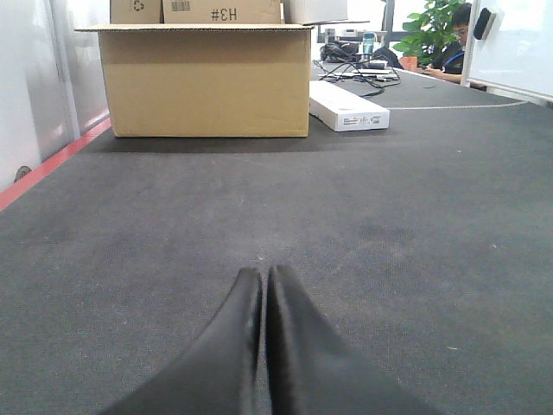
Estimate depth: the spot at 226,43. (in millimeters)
About 902 mm.
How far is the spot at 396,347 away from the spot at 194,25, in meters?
Estimated: 0.711 m.
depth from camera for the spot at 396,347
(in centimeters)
The depth is 35.4 cm.
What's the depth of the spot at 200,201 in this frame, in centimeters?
The spot at 200,201 sits about 64.2 cm away.
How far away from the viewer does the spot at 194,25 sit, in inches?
Approximately 33.3 in.
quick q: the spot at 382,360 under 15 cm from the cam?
Nope.
